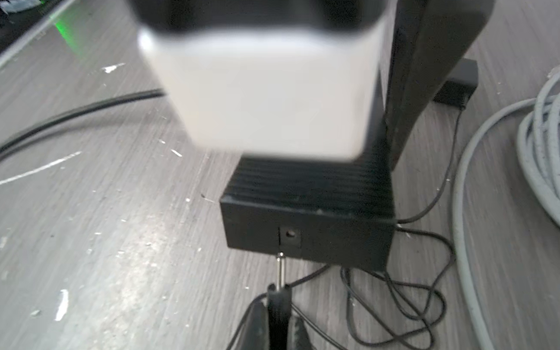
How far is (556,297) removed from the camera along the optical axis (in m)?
0.17

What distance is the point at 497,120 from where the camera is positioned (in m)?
0.24

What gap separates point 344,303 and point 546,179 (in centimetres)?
17.5

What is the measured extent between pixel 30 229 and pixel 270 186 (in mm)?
187

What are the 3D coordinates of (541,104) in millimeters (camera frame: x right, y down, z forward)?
(223, -57, 236)

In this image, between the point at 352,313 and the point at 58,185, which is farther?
the point at 58,185

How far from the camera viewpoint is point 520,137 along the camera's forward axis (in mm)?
224

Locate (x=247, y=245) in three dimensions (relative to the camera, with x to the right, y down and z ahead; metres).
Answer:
(-0.013, 0.027, 0.122)

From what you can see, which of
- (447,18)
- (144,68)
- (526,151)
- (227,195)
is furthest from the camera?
(144,68)

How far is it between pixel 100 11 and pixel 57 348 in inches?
13.16

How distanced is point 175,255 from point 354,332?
118mm

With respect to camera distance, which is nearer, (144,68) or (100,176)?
(100,176)

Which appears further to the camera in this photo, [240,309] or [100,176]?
[100,176]

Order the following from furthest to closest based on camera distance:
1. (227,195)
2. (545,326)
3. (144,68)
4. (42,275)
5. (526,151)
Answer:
(144,68), (526,151), (42,275), (545,326), (227,195)

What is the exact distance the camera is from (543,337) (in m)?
0.16

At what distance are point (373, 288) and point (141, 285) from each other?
0.14m

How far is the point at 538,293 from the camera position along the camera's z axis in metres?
0.17

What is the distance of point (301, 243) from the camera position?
0.11m

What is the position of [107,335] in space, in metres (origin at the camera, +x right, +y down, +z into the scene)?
(-0.095, 0.083, 0.168)

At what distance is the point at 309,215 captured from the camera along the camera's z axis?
0.343 feet

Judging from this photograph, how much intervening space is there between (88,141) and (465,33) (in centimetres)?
26.4

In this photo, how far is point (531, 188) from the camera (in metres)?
0.20

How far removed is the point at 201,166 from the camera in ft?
0.74
